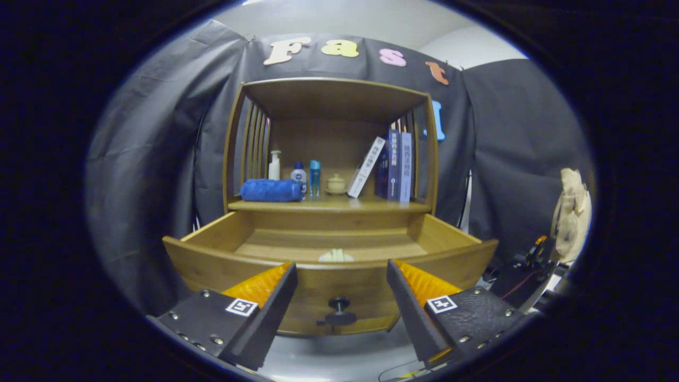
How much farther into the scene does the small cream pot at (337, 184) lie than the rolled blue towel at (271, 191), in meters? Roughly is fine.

0.21

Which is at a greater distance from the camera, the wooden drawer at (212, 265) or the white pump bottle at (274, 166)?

white pump bottle

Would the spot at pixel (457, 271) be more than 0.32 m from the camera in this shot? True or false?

False

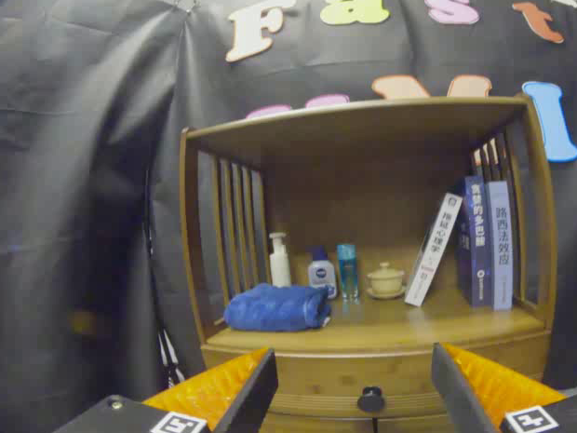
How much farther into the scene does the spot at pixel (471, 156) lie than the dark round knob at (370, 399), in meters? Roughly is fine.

0.30

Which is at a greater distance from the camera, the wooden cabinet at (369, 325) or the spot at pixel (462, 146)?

spot at pixel (462, 146)

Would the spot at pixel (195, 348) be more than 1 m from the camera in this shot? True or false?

False

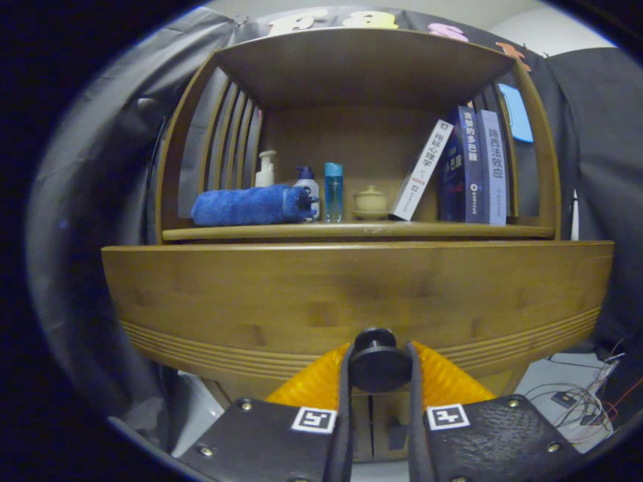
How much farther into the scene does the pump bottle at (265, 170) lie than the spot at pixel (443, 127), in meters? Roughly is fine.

0.13

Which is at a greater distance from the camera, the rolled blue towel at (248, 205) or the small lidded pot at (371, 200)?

small lidded pot

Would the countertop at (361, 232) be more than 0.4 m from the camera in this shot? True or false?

False

